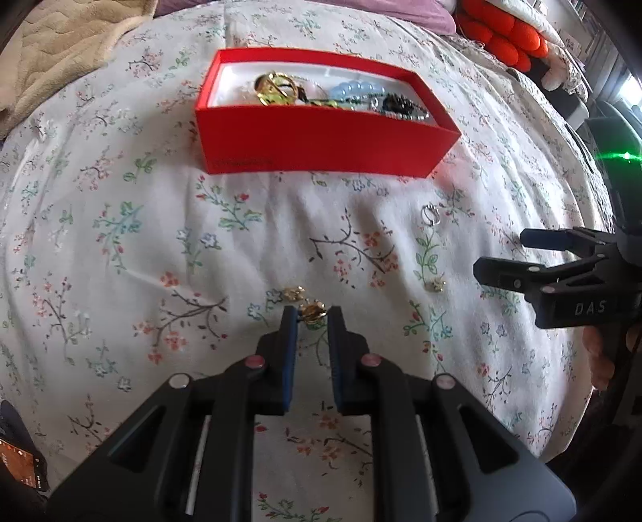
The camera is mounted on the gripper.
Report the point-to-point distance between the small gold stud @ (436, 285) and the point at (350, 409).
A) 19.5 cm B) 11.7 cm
B)
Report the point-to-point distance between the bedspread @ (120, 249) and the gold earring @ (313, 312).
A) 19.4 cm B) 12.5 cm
B)
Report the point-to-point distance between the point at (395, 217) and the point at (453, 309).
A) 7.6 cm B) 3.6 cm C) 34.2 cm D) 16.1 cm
A)
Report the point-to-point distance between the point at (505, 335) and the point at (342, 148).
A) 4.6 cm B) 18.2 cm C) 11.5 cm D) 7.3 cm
B)
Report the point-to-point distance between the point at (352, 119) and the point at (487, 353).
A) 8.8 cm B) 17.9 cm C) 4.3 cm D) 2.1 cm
B)
